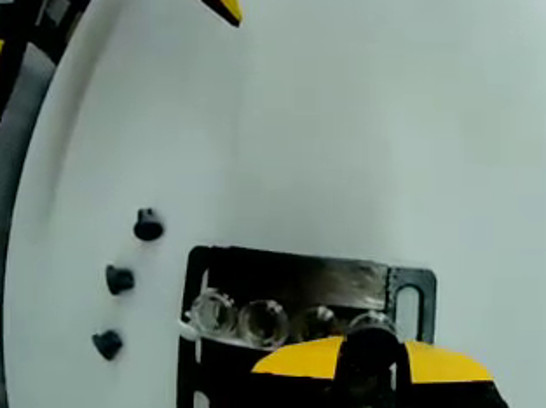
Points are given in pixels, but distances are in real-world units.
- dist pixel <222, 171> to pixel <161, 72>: 10.0 cm.
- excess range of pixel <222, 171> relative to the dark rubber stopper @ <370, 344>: 10.5 cm.
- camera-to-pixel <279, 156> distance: 22.1 cm.
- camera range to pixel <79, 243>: 23.5 cm.
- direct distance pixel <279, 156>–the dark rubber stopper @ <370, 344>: 13.0 cm.
